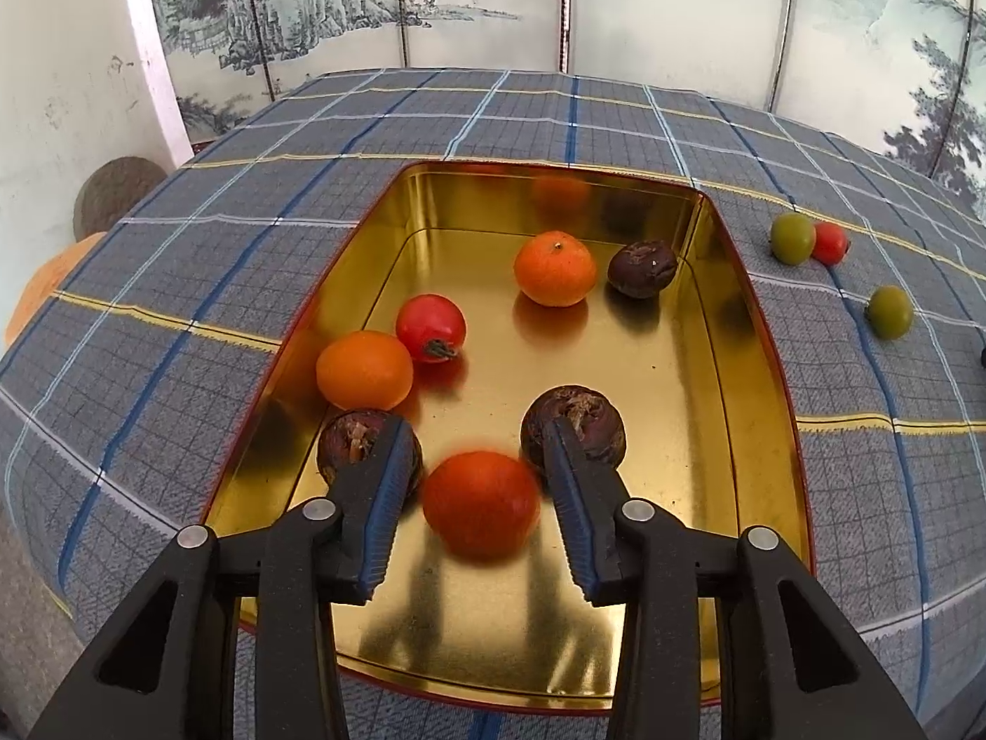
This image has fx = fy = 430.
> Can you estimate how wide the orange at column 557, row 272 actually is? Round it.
4 cm
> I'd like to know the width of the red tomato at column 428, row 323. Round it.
3 cm
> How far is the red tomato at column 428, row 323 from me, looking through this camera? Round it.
18 cm
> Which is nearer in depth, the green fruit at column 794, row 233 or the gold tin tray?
the gold tin tray
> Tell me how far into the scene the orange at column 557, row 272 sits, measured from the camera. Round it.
20 cm
